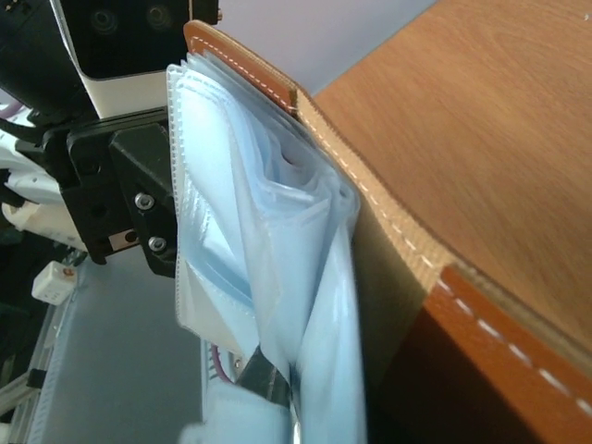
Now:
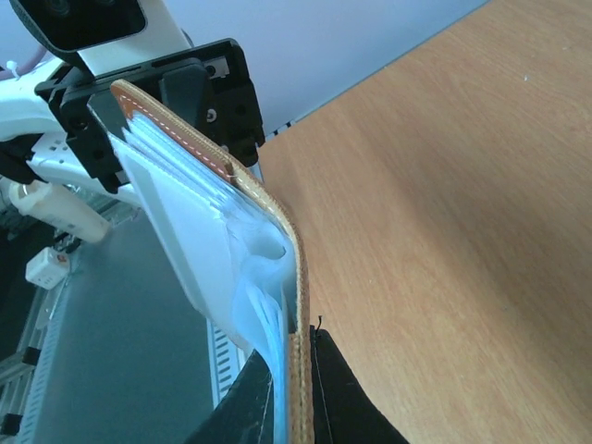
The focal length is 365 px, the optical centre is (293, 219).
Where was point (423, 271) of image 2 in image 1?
hidden
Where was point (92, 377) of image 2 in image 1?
[90, 405]
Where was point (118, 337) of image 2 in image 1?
[116, 359]
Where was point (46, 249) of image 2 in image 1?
[52, 263]
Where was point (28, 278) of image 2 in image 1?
[34, 295]
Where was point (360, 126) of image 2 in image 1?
[372, 103]
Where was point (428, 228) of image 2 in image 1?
[460, 226]
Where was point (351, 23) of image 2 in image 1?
out of view
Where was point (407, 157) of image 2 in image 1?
[430, 136]
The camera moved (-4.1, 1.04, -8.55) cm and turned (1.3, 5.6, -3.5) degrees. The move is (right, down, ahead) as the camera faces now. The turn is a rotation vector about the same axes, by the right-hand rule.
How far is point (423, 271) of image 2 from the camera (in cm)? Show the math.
In image 1: hidden, so can't triangulate
Depth ≈ 39.6 cm
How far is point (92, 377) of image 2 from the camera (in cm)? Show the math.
In image 1: (90, 405)
Lens distortion: small
Without the rotation = (90, 405) rotated by (-1.3, -5.6, 3.5) degrees = (25, 413)
Shift in x = 25 - 92 = -67 px
Pixels from centre = 25 - 293 = -268 px
Depth = (focal length · move right - pixels from centre · move ahead) / shift = (365 · (-4.1) - (-268) · (-8.55)) / (-67) = (-1496.5 - 2291.4) / (-67) = -3787.9 / (-67) = 56.5 cm
